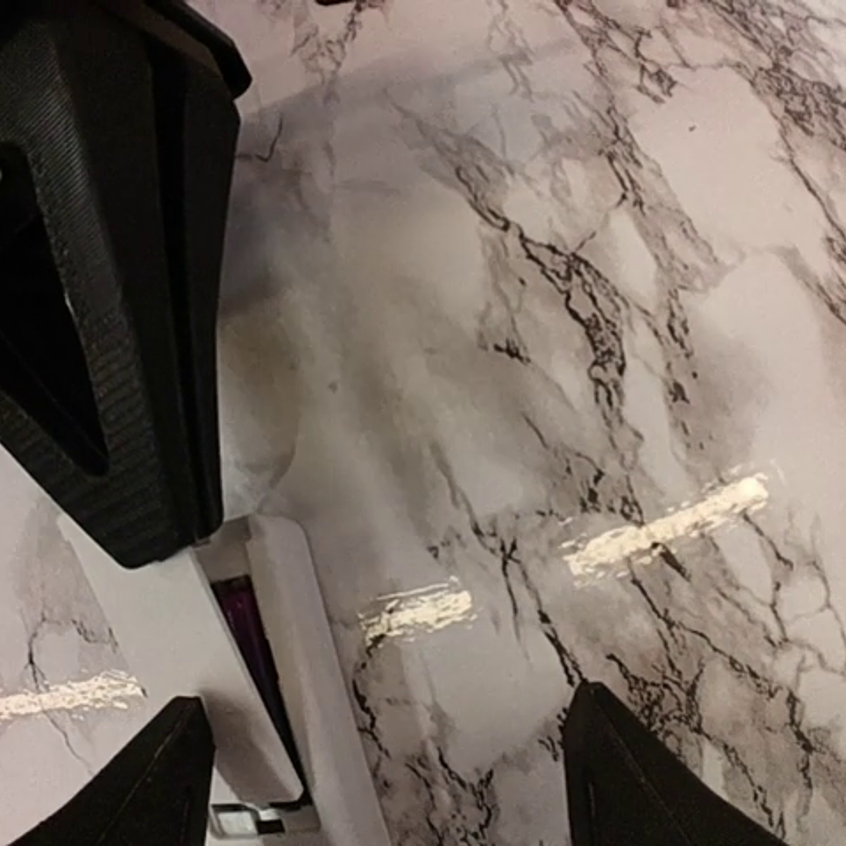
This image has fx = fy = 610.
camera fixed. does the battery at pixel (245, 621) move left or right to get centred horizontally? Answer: right
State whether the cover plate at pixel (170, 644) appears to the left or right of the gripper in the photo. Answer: left
